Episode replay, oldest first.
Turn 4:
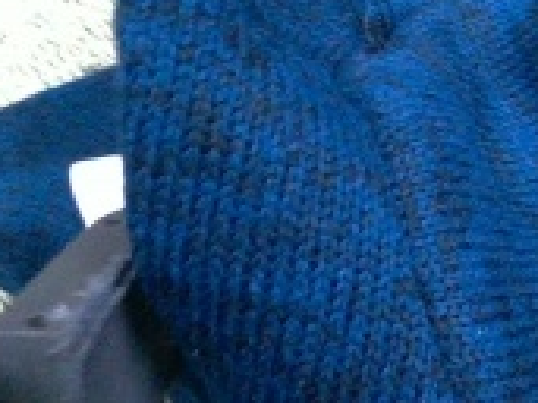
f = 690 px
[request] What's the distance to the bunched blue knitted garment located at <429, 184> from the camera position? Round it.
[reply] 8 centimeters
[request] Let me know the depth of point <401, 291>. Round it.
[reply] 7 centimeters
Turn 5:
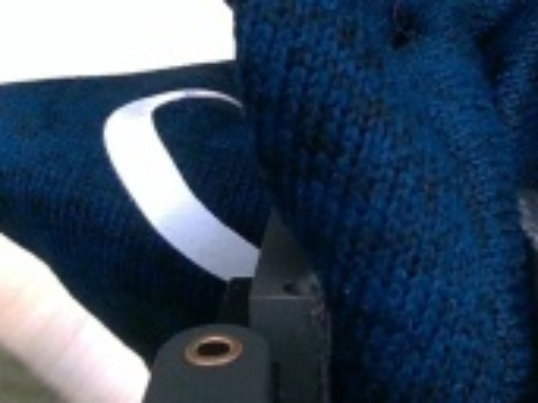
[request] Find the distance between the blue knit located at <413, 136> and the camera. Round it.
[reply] 8 centimeters
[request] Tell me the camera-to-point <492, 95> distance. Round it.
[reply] 9 centimeters
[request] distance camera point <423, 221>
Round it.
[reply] 8 centimeters
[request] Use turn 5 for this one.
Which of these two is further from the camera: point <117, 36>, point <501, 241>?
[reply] point <117, 36>
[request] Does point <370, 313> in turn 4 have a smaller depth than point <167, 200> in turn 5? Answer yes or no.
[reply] yes
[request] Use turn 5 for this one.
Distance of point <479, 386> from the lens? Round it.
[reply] 8 centimeters
